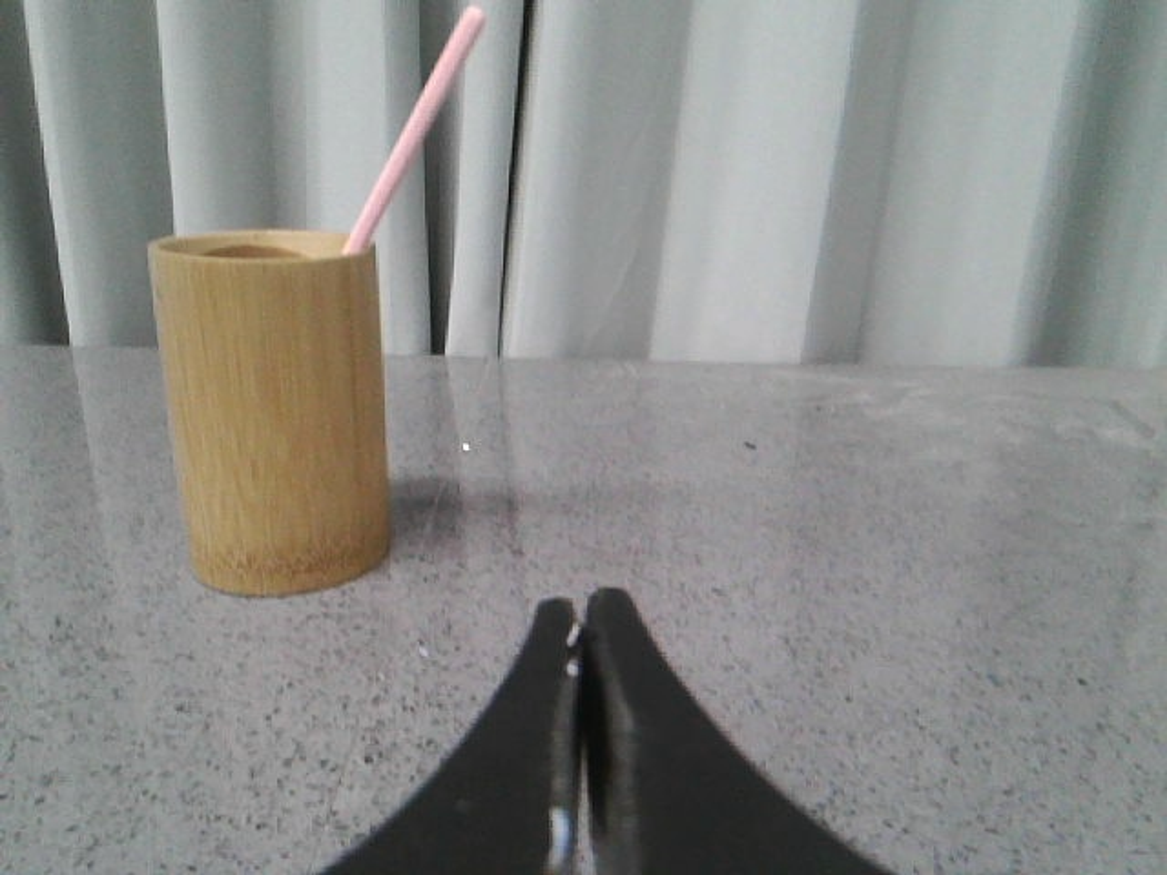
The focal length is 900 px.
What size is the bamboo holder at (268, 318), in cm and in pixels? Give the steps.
True size ≈ 14.7 cm
Opposite edges: (260, 231), (286, 593)
Apparent size = √((286 − 260)² + (593 − 231)²) = 363 px
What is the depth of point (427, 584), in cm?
35.5
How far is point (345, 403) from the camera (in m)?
0.329
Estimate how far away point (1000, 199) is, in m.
0.668
